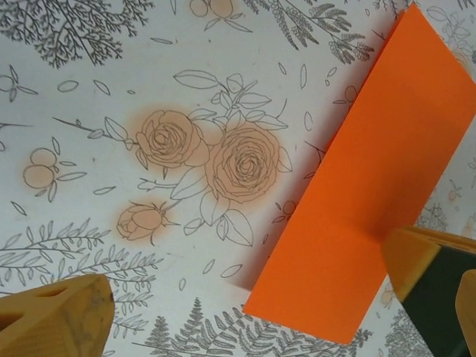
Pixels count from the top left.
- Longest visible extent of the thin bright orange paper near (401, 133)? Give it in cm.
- 19.9 cm.
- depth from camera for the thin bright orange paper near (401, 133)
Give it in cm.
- 22.3 cm.
